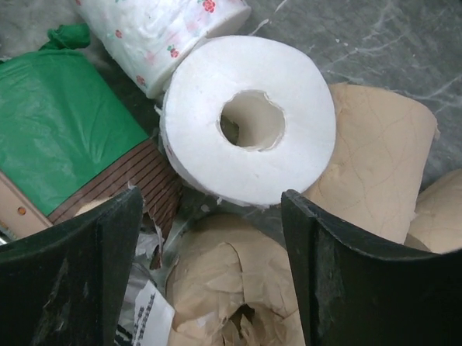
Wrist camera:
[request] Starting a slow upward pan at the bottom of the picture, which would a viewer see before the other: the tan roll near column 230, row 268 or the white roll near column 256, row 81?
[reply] The tan roll.
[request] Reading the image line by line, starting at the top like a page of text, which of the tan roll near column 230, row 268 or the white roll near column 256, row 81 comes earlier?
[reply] The white roll.
